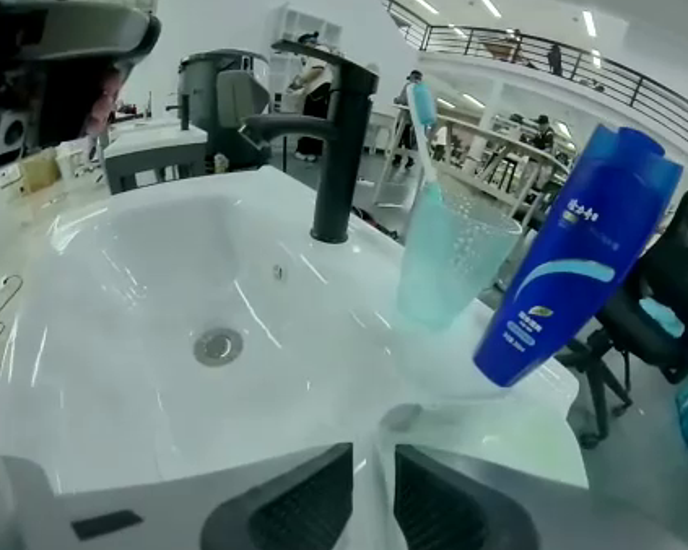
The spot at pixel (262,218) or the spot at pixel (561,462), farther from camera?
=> the spot at pixel (262,218)
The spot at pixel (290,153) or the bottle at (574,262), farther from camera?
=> the spot at pixel (290,153)
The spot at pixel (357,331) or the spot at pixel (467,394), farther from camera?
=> the spot at pixel (357,331)
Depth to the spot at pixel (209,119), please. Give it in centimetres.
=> 176.6 cm
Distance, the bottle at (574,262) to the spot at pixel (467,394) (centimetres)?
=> 10.7 cm
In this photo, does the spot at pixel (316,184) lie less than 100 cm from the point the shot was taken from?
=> nope
